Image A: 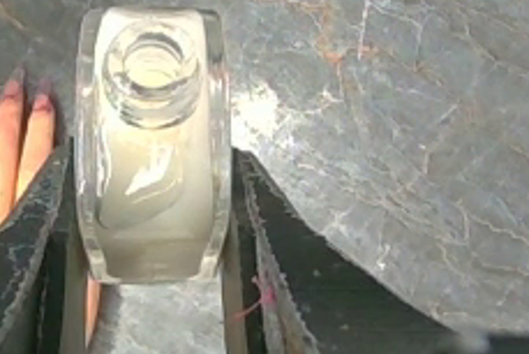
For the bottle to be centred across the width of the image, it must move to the right.
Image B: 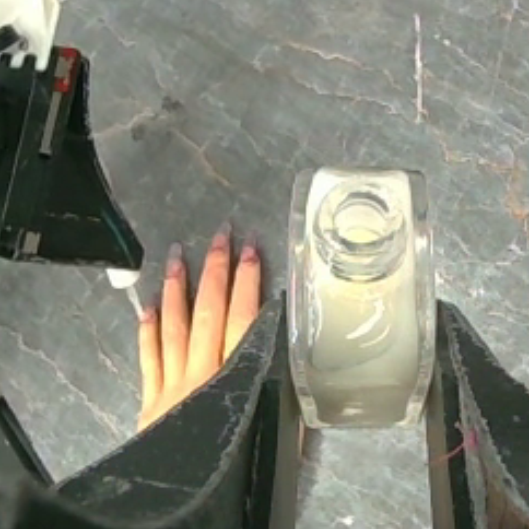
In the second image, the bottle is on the right.
